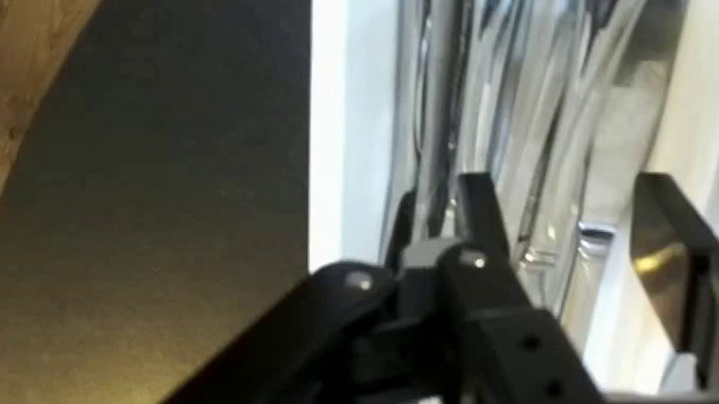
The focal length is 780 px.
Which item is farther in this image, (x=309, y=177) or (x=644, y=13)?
(x=309, y=177)

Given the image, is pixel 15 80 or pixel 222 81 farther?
pixel 15 80

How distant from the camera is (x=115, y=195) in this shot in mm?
296

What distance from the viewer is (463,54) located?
21.0cm

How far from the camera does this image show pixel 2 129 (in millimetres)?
1302

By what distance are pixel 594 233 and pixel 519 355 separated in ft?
0.470

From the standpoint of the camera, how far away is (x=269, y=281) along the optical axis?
0.956 ft

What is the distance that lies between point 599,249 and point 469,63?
0.070 metres

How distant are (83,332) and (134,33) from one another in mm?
134

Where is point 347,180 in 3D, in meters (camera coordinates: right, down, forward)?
(-0.003, -0.006, 0.212)

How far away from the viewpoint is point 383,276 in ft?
0.402

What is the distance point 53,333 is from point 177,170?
4.18 inches

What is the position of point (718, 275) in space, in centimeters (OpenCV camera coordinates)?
(5.7, 1.2, 11.9)

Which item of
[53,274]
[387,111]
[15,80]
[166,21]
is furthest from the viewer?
[15,80]

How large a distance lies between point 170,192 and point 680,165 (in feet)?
0.574

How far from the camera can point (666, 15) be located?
0.658 ft

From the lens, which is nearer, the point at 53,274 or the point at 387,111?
the point at 387,111

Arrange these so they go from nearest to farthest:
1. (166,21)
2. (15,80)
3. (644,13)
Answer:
(644,13), (166,21), (15,80)

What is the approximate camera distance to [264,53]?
25.2 cm

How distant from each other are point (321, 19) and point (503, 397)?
0.398ft

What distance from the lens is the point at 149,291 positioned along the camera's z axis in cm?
31.2

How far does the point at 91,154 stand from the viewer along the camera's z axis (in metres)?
0.292

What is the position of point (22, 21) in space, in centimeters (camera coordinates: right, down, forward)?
(-50.4, -27.4, 121.1)
